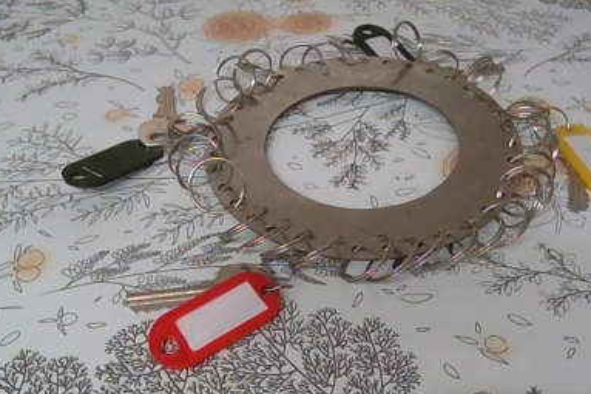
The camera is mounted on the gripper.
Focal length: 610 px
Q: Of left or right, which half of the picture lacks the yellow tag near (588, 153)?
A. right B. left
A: B.
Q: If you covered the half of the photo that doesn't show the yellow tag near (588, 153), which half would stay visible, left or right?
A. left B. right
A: B.
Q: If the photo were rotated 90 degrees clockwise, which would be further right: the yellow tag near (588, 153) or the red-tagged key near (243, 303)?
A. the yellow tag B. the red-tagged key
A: A.
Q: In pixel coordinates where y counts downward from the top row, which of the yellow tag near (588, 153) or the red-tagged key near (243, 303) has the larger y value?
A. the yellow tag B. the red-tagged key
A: B.
